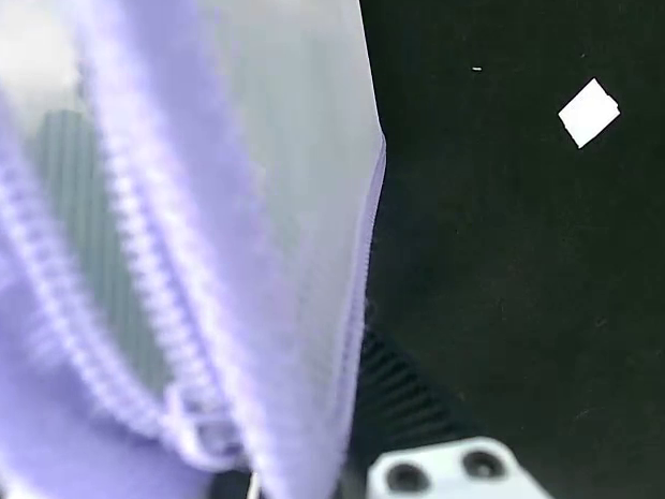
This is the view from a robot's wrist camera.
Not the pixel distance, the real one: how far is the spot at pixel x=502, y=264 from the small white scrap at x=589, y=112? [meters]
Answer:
0.08
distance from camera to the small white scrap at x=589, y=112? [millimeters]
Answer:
234
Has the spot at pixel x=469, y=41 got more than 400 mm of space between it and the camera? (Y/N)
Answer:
N
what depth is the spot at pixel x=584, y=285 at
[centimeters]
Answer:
26
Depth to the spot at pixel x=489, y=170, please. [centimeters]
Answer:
24
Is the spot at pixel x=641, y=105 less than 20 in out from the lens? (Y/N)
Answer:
Y
